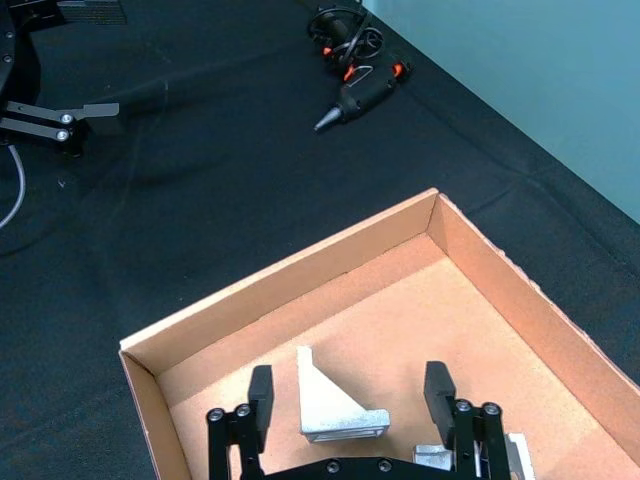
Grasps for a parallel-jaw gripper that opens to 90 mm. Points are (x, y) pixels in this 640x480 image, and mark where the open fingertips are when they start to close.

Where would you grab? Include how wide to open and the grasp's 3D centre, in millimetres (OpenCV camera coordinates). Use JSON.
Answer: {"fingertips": [[269, 353], [405, 467]], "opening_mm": 89, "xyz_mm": [7, 85, 203]}

